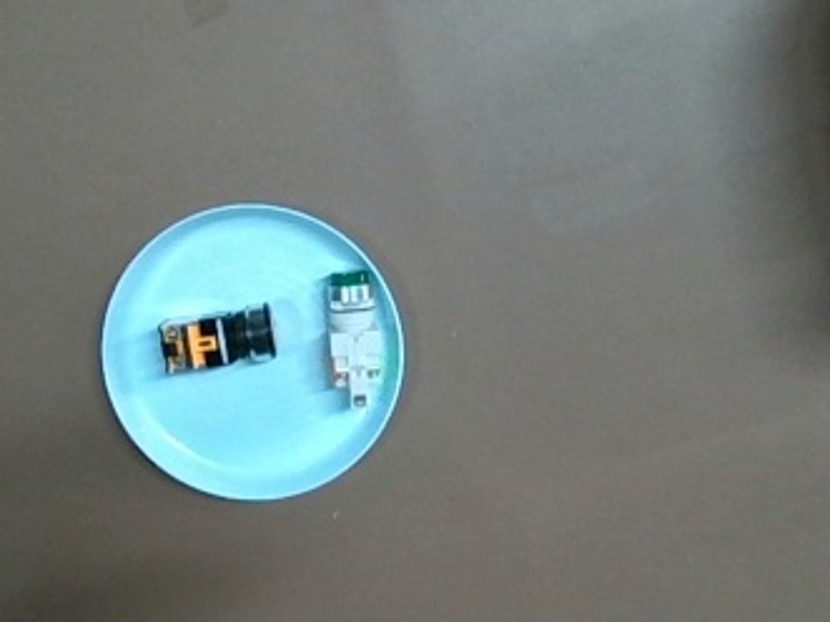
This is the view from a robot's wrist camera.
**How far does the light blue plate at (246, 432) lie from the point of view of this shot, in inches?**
24.3in.

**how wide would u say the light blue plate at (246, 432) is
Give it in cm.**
18.4cm.

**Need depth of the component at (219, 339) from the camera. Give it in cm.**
57.8cm.

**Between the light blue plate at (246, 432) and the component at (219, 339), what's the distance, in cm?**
7.0cm.

